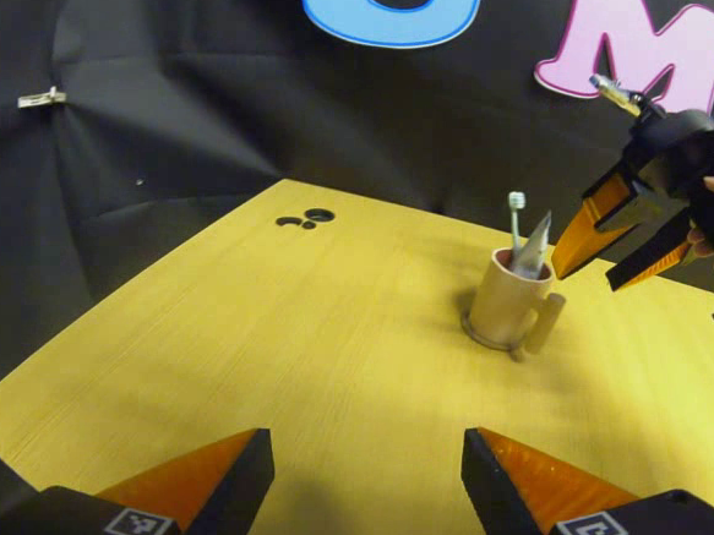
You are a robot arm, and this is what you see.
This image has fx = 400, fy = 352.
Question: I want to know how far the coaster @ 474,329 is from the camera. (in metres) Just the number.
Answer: 0.447

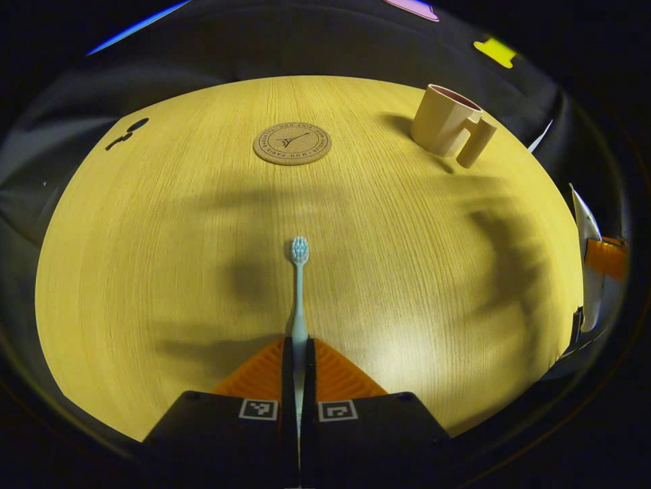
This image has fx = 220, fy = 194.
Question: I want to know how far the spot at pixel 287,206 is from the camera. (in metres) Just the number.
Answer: 0.183

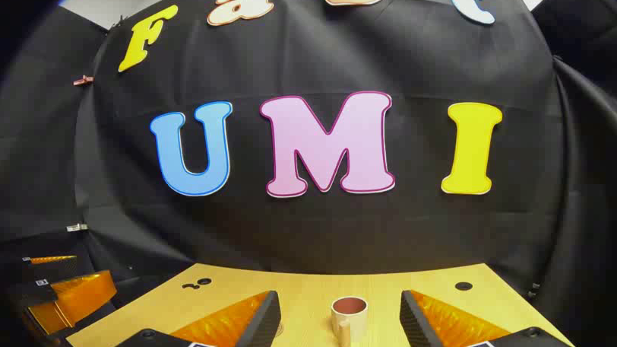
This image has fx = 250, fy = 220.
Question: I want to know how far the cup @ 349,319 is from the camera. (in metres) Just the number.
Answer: 0.377

